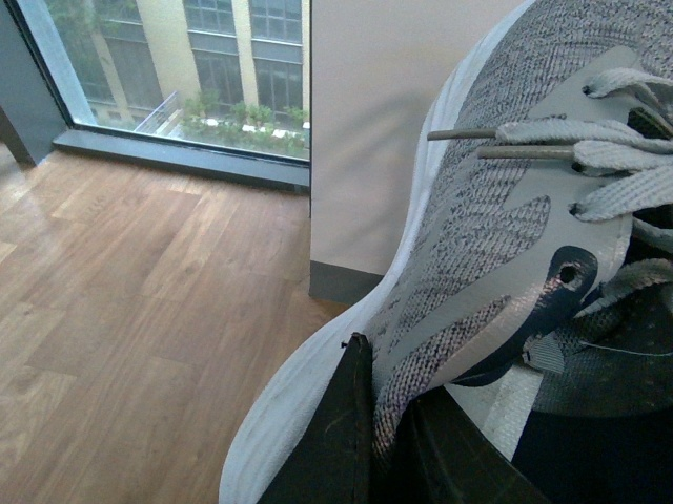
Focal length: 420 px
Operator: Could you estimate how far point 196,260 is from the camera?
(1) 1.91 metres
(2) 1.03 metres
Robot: 2
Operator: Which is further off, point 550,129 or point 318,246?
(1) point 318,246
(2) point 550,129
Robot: 1
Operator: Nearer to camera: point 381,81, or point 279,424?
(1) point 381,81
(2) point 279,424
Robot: 2
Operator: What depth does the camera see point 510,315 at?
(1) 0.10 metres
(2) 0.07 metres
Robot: 2
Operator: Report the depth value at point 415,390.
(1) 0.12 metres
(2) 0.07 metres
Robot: 2
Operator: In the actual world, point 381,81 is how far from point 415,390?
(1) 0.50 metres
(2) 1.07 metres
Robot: 1
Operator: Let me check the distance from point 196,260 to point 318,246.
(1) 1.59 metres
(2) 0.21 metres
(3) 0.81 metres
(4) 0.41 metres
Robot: 4
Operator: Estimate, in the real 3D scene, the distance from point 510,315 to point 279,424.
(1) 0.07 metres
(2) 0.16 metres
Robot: 1
